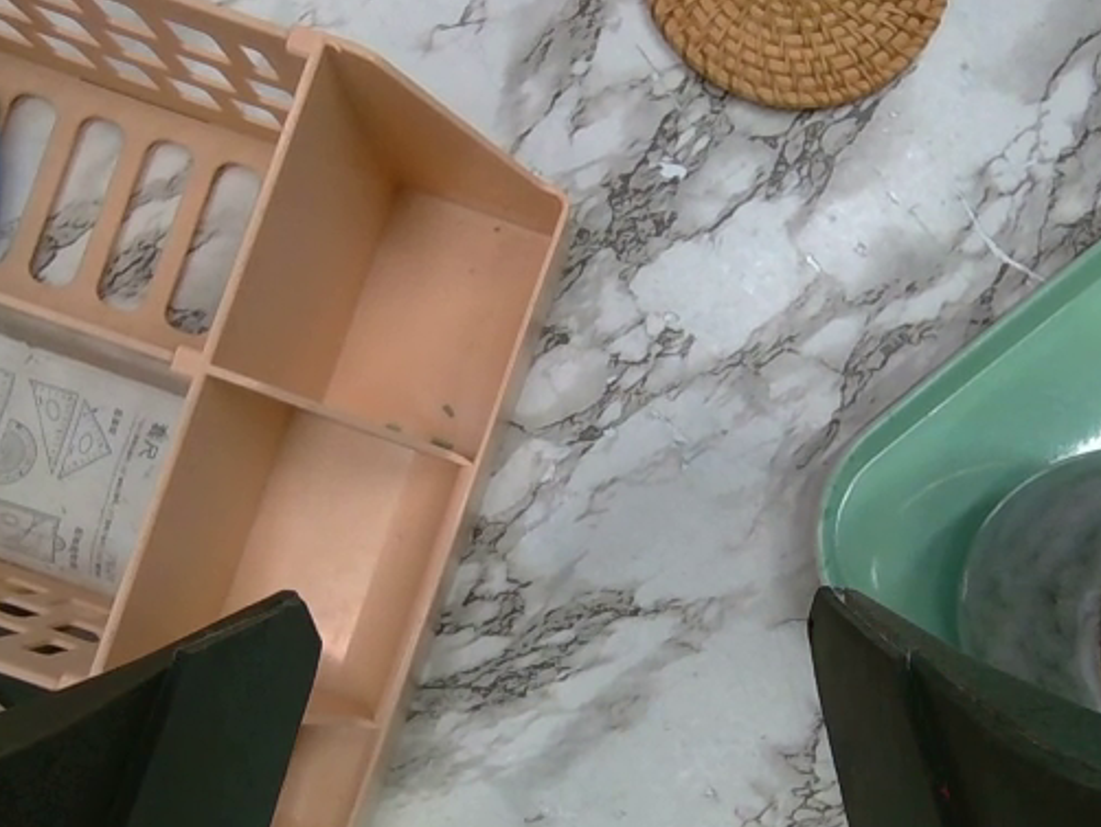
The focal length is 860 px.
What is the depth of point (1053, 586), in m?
0.216
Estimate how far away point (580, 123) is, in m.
0.290
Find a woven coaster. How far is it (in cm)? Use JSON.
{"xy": [786, 36], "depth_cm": 28.7}
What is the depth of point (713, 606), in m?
0.289
